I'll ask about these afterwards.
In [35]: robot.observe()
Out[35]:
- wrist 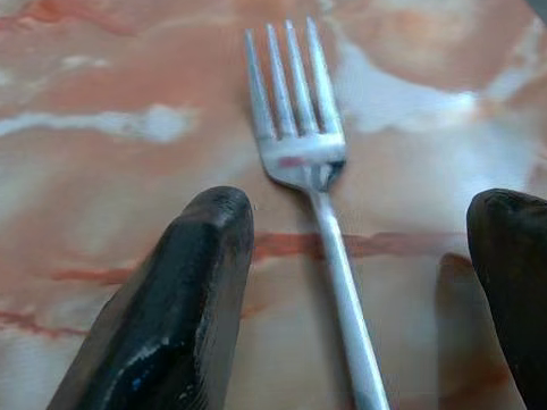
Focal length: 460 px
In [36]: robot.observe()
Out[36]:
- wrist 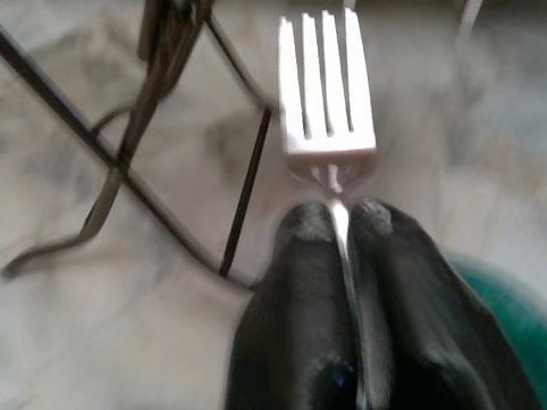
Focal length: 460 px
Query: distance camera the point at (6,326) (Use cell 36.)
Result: 84.6 cm, roughly.
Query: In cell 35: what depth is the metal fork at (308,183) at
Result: Approximately 11.4 cm.
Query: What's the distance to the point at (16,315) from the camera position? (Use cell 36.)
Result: About 86.0 cm.
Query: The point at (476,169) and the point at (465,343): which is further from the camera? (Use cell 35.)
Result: The point at (476,169), I'd say.
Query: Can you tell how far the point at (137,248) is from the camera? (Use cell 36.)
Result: Approximately 94.8 cm.
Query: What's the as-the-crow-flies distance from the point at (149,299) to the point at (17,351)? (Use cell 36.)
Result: Around 24.1 cm.
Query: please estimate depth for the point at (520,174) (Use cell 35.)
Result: Around 11.9 cm.
